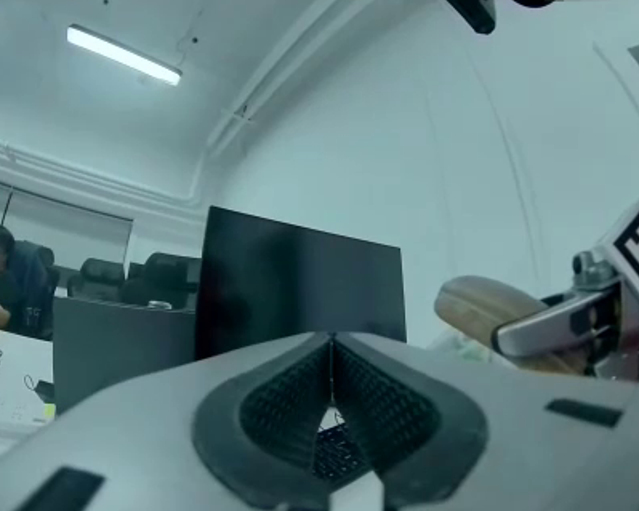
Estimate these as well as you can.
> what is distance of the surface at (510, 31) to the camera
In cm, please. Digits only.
63
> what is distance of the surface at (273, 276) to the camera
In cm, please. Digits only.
51
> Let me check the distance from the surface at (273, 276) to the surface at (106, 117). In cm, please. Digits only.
355
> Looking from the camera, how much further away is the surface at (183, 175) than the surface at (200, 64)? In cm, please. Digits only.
74
